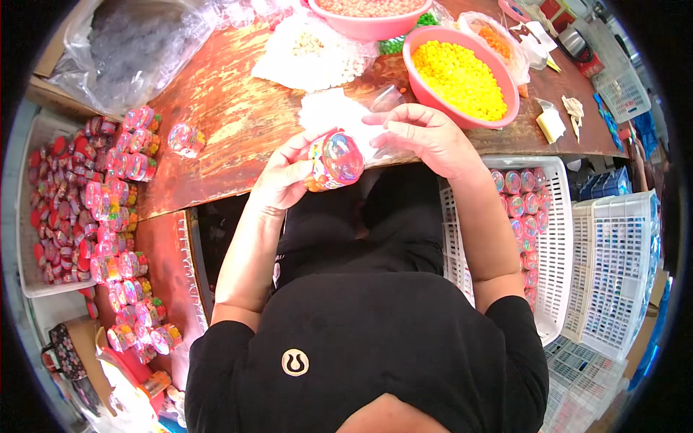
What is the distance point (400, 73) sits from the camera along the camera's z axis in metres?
0.398

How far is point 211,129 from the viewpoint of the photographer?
413 millimetres

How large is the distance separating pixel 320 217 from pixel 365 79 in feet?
1.148

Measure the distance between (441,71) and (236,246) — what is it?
0.524m

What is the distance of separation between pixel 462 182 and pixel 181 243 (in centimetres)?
54.5

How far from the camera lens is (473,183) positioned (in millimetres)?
238

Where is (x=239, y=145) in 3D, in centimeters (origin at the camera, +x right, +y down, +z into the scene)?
(-20.7, -15.4, 40.6)

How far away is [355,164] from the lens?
0.270 m

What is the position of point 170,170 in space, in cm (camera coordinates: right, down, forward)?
(-40.9, -12.1, 41.4)

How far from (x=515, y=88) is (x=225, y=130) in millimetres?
638

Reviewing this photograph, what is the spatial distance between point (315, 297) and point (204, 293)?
334 millimetres

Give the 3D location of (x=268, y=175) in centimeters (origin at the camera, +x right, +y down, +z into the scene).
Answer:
(-9.1, -5.7, 27.0)

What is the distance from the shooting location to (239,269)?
31.0 centimetres

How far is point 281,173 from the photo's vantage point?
0.839 ft

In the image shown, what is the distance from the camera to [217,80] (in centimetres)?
41.7

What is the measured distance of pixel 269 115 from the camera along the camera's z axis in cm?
40.7

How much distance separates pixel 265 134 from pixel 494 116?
45.2 centimetres

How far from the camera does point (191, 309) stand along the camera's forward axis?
15.93 inches
